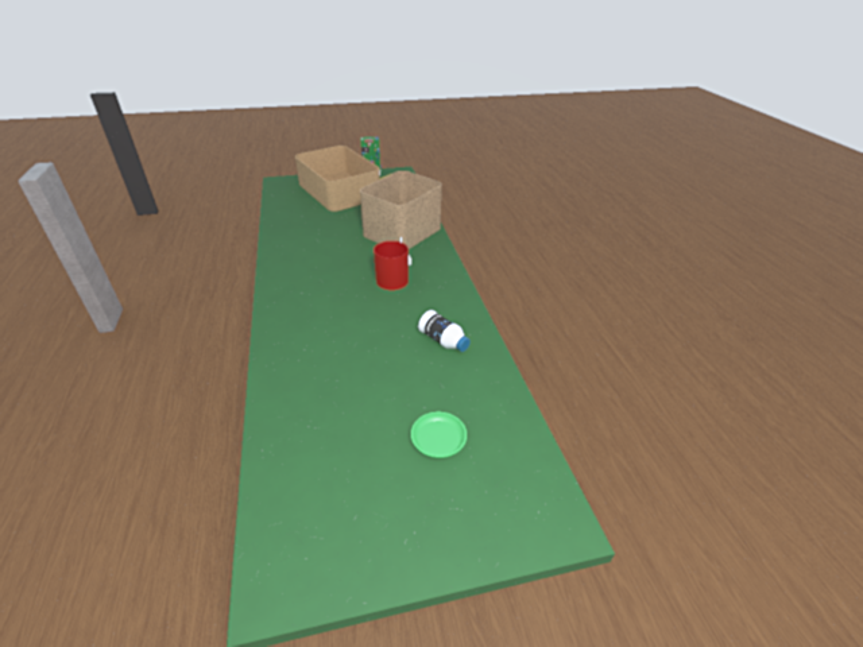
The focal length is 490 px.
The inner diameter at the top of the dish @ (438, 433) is 8.9 cm.
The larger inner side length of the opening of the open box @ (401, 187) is 18.4 cm.
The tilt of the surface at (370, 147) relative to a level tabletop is 89°.
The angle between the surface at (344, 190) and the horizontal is 90°.
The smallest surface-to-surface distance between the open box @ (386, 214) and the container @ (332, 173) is 12.2 cm.
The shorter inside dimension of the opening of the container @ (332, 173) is 18.0 cm.
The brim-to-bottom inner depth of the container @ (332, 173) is 9.3 cm.
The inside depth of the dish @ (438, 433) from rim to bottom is 1.1 cm.
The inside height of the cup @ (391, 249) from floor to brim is 8.8 cm.
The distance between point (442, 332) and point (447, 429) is 22.2 cm.
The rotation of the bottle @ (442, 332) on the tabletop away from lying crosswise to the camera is 44°.
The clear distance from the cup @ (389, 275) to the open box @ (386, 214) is 10.4 cm.
